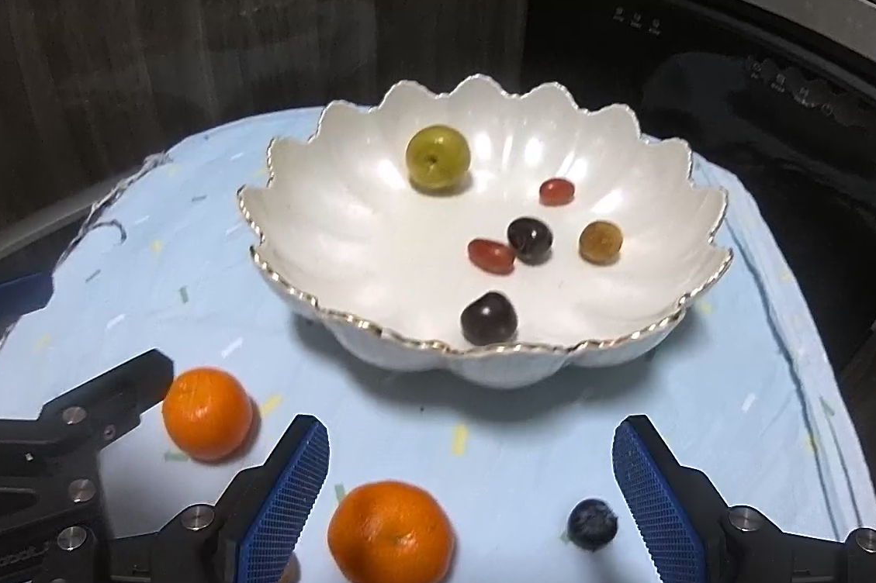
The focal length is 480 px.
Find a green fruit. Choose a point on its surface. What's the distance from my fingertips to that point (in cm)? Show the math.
Where the fingertips would meet: pixel (473, 421), depth ≈ 12.9 cm
Green fruit: pixel (435, 158), depth ≈ 33.0 cm
Forward = object depth - fingertip depth = 33.0 - 12.9 = 20.1 cm
Right of the fingertips ≈ -2.5 cm
Down from the fingertips ≈ -12.9 cm
Straight-line distance = √(forward² + right² + down²) = √(20.1² + (-2.5)² + (-12.9)²) = 24.0 cm
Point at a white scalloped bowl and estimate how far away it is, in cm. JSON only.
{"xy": [323, 189], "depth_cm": 31.7}
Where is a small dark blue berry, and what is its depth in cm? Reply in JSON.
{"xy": [591, 522], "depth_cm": 17.5}
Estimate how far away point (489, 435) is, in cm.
22.0
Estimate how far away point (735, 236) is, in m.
0.328
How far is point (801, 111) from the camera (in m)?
0.351
